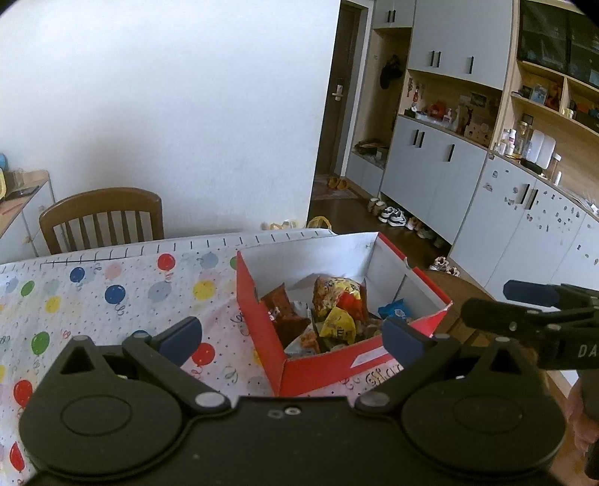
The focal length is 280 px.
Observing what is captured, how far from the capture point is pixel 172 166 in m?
1.073

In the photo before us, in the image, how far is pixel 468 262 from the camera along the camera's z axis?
1766 millimetres

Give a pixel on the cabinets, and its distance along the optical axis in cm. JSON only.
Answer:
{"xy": [434, 168], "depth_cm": 193.4}

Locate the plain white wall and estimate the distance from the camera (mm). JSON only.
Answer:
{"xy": [187, 112], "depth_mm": 963}

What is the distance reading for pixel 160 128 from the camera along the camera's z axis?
0.956 meters

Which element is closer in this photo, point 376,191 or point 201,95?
point 201,95

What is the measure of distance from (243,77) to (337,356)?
3.607ft

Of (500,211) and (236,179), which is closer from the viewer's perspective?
(236,179)

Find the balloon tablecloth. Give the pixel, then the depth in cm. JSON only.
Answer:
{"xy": [93, 295], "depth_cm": 42.3}

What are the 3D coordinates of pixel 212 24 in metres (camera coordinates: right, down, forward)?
(-0.318, -0.896, 0.771)

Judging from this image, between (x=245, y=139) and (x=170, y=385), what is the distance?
3.971 feet

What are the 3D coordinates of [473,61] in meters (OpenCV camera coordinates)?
(1.274, -1.377, 1.305)

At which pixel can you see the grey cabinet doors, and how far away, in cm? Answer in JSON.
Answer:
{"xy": [523, 224], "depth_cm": 130.3}

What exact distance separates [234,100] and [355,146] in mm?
2148

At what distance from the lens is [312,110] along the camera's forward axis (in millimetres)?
1159

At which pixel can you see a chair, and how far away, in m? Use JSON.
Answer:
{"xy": [103, 202], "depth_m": 0.714}

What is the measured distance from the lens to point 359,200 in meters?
2.797

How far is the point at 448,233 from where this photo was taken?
1.923 metres

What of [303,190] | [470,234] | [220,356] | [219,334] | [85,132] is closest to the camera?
[220,356]

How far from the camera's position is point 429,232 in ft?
7.261

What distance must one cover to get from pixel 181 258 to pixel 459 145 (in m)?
1.994

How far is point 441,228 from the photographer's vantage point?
6.510 feet
